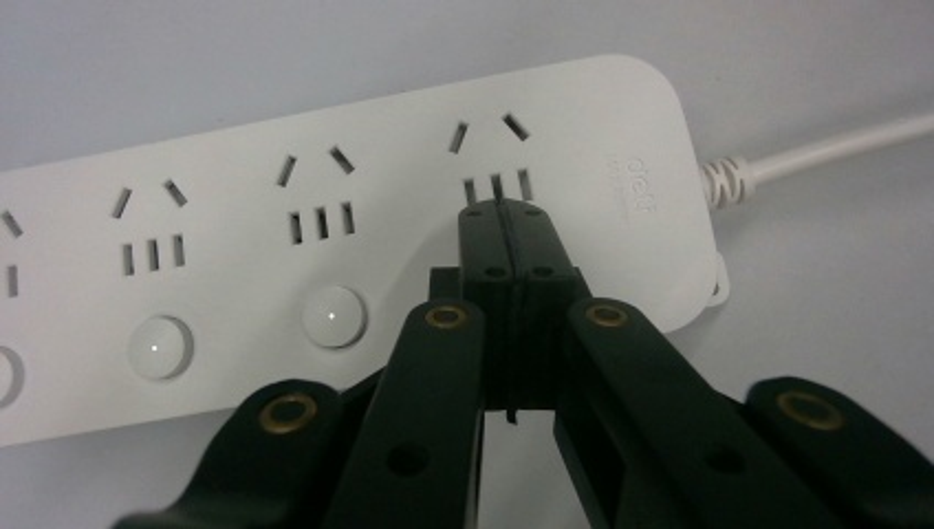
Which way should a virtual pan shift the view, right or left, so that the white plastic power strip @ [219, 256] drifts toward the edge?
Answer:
right
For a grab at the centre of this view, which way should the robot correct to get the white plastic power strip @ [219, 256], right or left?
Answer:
left
